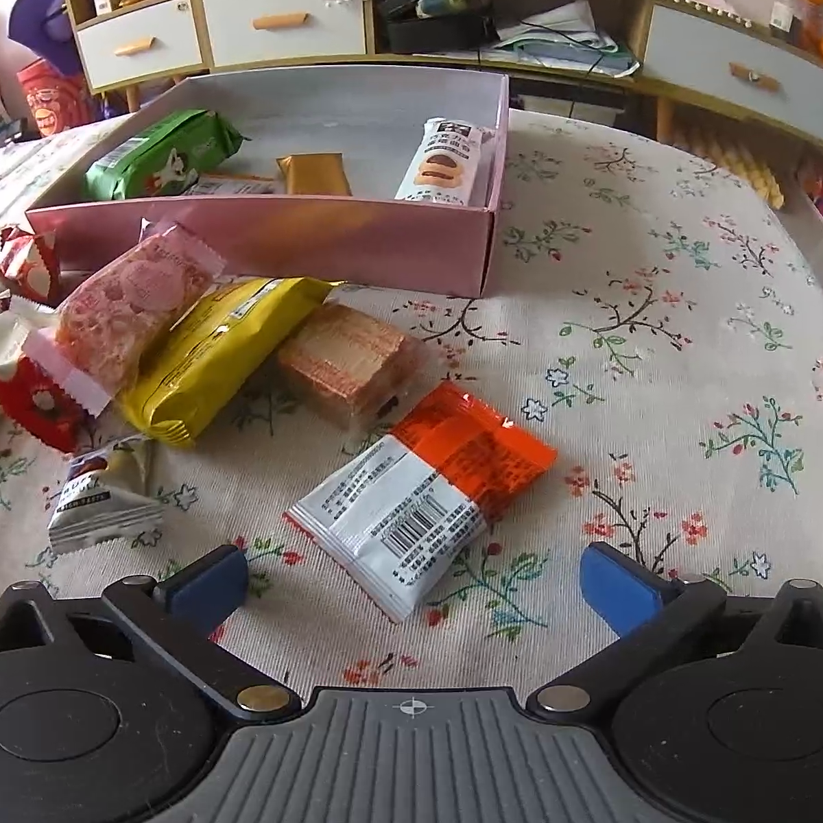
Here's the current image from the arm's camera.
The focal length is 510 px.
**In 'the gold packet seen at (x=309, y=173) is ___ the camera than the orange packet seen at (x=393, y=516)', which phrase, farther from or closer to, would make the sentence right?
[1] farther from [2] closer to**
1

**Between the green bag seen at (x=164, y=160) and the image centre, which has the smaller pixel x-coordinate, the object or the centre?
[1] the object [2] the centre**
1

